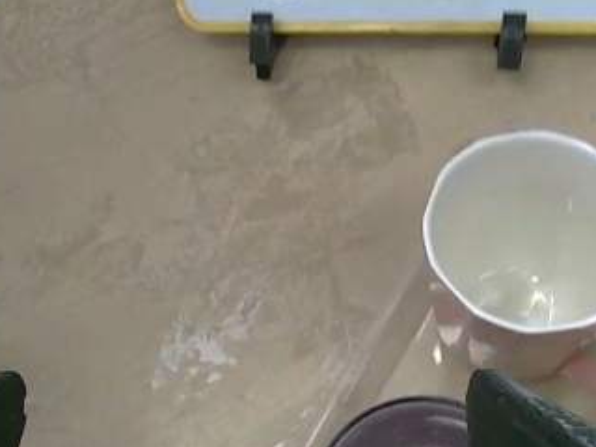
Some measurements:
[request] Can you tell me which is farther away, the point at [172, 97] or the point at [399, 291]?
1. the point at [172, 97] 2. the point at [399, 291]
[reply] 1
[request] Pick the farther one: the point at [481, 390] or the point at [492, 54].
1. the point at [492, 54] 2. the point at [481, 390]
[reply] 1
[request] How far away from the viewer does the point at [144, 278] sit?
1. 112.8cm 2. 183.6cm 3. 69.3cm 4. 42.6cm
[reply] 4
